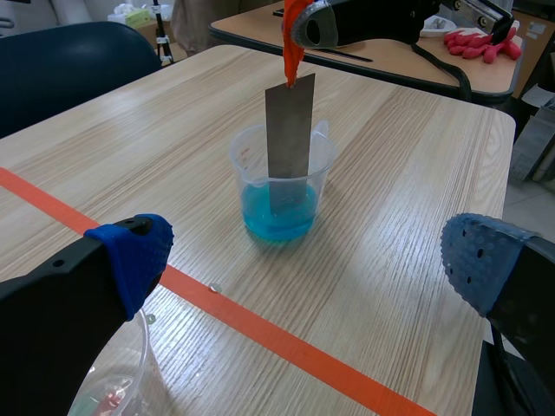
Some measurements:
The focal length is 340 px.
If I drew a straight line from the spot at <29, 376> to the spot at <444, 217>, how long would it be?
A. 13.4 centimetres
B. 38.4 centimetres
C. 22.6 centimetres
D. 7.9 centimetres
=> B
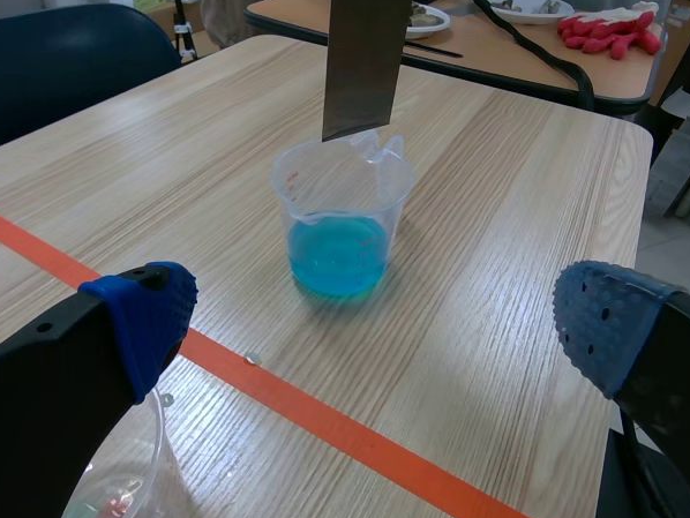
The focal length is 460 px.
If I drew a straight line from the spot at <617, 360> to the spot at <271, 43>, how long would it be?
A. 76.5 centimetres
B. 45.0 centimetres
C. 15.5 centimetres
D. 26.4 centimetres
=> A
